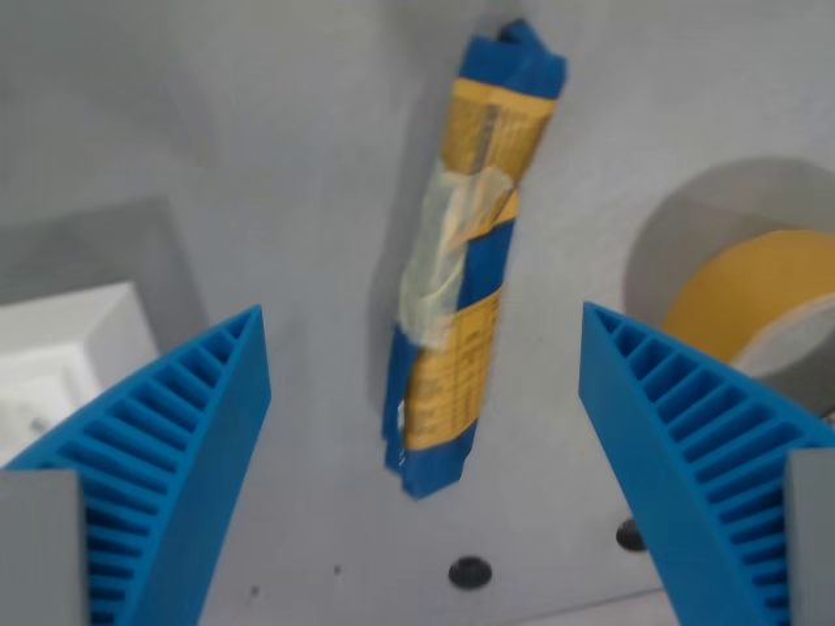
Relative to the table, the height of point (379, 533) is 0.0in.
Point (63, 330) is 1.3in above the table.
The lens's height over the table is 10.2in.
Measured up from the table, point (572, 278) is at 0.0in.
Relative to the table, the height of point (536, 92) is 1.5in.
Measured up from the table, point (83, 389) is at 1.9in.
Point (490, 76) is 1.2in above the table.
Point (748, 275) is 0.9in above the table.
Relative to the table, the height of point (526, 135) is 1.4in.
